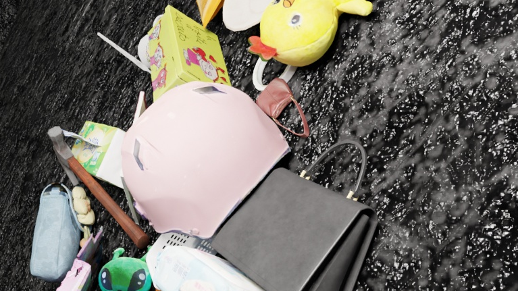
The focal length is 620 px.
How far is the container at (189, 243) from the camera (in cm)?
90.1
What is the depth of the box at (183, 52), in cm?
107.7
